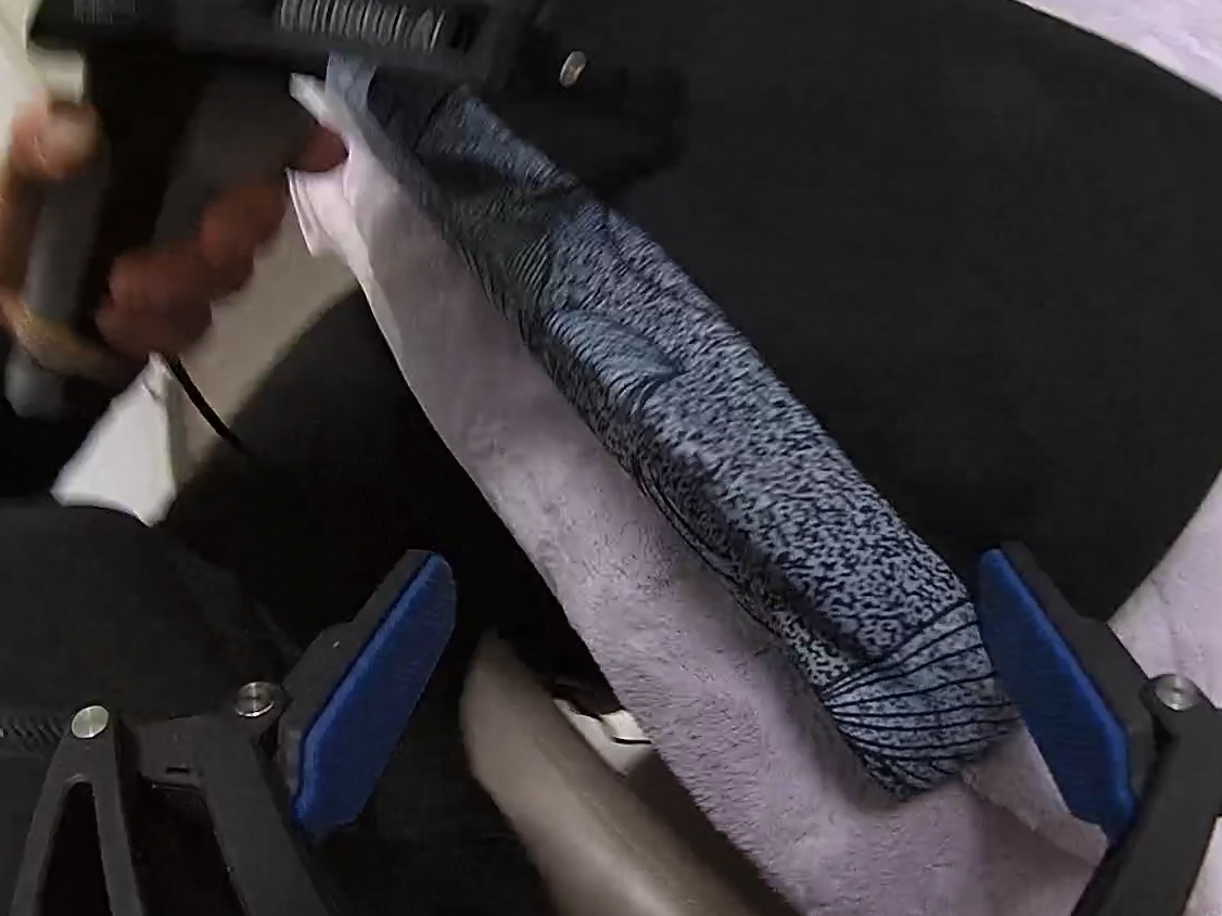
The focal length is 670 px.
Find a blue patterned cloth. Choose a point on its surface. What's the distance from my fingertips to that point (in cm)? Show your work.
Where the fingertips would meet: pixel (708, 558), depth ~ 12.9 cm
Blue patterned cloth: pixel (672, 389), depth ~ 12.4 cm
Ahead = object depth - fingertip depth = 12.4 - 12.9 = -0.5 cm
Right of the fingertips ~ -0.7 cm
Down from the fingertips ~ -3.4 cm
Distance = sqrt(ahead**2 + right**2 + down**2) = sqrt((-0.5)**2 + (-0.7)**2 + (-3.4)**2) = 3.5 cm
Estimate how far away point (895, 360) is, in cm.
13.4
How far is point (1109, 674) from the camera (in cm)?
6.7
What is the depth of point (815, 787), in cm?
10.1
